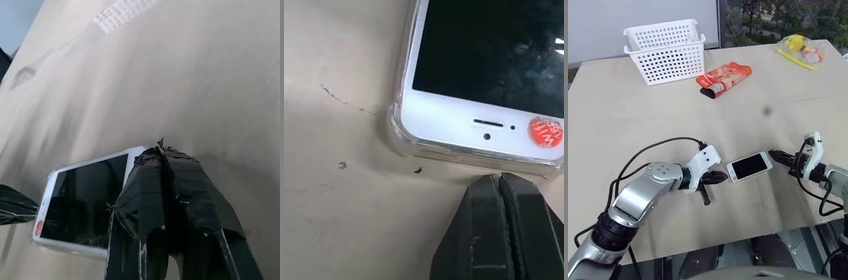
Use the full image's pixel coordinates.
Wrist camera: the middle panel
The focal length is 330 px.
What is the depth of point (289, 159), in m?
0.094
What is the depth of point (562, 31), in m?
0.116
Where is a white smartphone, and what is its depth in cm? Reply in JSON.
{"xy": [489, 49], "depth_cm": 10.7}
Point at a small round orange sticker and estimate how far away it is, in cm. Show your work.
Pixel: (543, 131)
Opposite edges: (528, 130), (563, 136)
Size in the image = √((563 − 528)² + (136 − 130)²) = 36 px
Actual size ≈ 1.2 cm
Depth = focal length × actual size / size in the image = 330 × 1.2 / 36 = 11.0 cm
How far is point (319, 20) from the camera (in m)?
0.106
